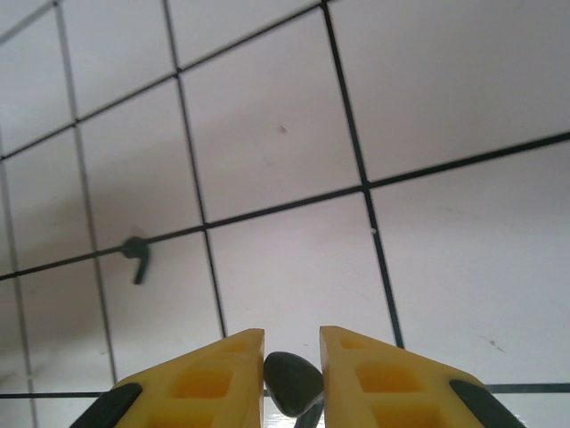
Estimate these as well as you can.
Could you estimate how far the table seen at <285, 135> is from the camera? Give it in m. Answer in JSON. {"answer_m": 0.193}
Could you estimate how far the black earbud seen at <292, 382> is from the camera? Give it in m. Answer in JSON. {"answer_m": 0.094}
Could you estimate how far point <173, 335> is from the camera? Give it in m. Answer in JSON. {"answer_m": 0.225}
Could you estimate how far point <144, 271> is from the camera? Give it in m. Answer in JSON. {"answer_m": 0.235}
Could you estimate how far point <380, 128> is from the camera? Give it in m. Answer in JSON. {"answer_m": 0.172}
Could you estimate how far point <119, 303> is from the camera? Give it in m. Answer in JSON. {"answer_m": 0.245}
